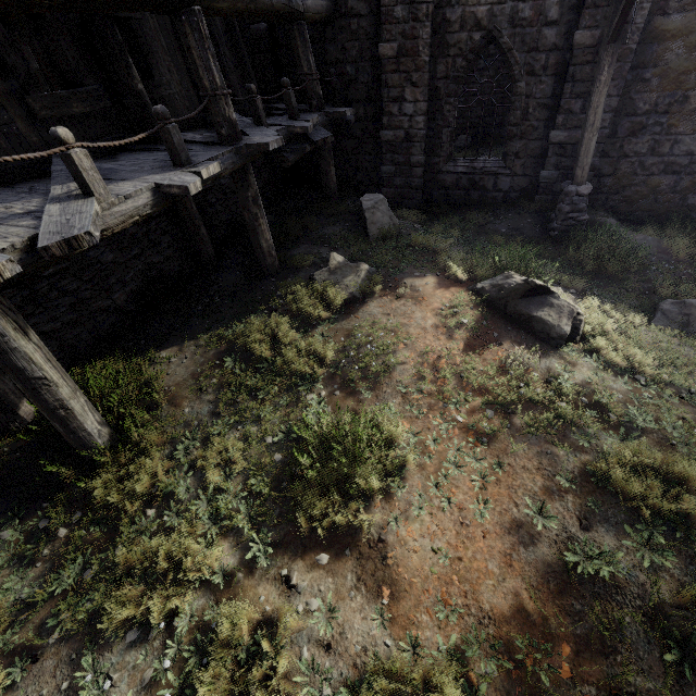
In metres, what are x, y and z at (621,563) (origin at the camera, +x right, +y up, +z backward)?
(2.49, -1.97, -3.17)

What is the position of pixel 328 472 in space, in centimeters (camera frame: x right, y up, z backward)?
(-23, -151, -422)

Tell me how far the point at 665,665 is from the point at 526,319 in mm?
4050

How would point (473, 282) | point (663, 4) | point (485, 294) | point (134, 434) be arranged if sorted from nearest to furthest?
point (134, 434) < point (485, 294) < point (473, 282) < point (663, 4)

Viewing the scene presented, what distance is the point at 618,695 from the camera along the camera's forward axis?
2633 mm

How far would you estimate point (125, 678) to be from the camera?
310cm

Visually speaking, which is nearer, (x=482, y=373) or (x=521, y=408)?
(x=521, y=408)

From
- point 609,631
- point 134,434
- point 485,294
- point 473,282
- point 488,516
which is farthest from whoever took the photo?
point 473,282

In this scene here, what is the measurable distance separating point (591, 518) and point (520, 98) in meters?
10.5

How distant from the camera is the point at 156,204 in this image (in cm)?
470

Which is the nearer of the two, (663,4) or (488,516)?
(488,516)

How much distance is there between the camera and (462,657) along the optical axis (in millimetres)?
2947

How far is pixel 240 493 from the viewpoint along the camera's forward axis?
13.7 feet

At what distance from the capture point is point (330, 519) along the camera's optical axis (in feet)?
12.4

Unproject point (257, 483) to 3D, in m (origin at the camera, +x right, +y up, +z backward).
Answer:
(-1.09, -1.62, -4.16)

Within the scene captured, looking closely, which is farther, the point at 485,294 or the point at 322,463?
the point at 485,294

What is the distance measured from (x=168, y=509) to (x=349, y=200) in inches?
386

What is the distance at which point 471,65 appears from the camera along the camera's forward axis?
945 centimetres

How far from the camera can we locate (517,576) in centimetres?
326

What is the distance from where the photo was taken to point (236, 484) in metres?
4.36

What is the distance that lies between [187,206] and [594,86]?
9.14 meters

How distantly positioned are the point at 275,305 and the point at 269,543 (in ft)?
14.3

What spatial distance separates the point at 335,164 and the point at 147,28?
6.14 metres
